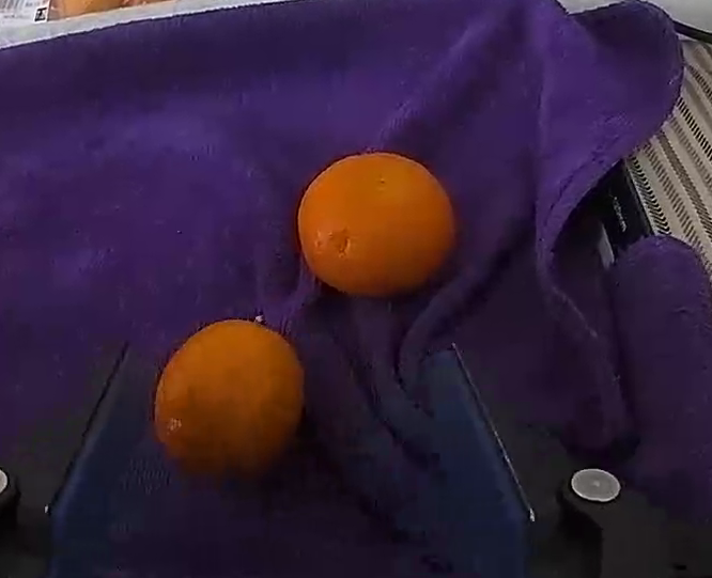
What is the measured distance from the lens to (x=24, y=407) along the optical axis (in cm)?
16.4

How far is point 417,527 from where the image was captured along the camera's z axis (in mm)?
133

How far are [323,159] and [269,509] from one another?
111mm

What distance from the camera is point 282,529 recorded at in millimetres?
137

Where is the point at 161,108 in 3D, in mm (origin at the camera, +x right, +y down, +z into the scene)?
(-75, -69, 241)

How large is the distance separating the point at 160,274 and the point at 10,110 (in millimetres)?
127

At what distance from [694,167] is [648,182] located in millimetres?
21

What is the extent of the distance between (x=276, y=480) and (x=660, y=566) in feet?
0.308

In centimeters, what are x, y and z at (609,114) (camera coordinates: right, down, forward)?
(6.9, -4.4, 16.4)

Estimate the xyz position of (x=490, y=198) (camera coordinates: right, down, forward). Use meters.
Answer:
(0.039, -0.025, 0.185)

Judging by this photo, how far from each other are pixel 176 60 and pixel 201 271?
0.102 meters

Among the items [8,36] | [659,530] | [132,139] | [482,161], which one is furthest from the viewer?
[8,36]

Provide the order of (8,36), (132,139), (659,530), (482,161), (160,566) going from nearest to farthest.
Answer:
(659,530) < (160,566) < (482,161) < (132,139) < (8,36)

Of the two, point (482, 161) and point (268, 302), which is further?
point (482, 161)

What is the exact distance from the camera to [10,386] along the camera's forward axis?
6.62 inches

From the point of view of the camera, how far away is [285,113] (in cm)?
22.4

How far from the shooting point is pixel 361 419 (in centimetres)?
15.0

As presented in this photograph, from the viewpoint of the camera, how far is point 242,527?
5.44 inches

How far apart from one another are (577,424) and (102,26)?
8.93 inches

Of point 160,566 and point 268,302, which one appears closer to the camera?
point 160,566

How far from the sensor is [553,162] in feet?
0.539

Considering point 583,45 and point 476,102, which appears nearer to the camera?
point 583,45

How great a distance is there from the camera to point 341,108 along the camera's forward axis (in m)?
0.221
